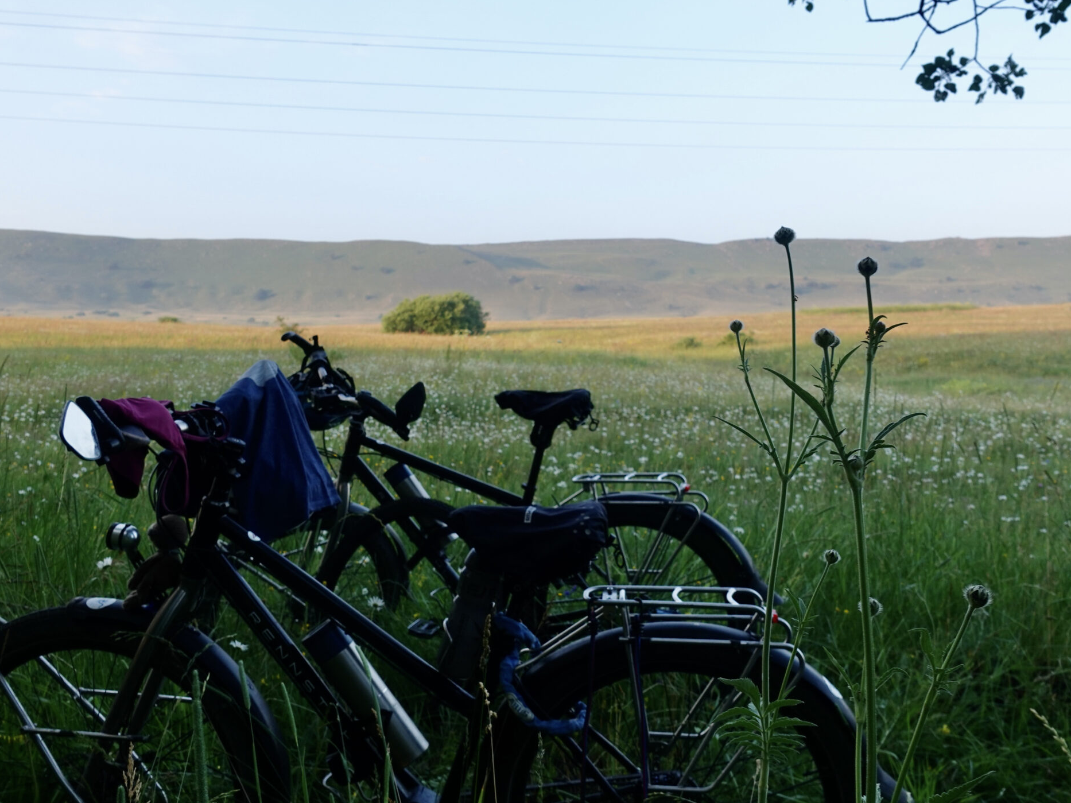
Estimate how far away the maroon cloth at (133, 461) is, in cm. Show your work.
Edge pixels: (131, 398), (131, 498)
Real size ≈ 20.9 cm
Size in pixels = 498 - 398 = 100 px
Focal length ≈ 920 px
Distance = focal length · real size / size in pixels = 920 · 20.9 / 100 = 192.3 cm
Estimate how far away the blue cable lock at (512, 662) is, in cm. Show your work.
Edge pixels: (494, 613), (578, 730)
Real size ≈ 36.1 cm
Size in pixels = √((578 - 494)² + (730 - 613)²) = 144 px
Distance = focal length · real size / size in pixels = 920 · 36.1 / 144 = 230.6 cm
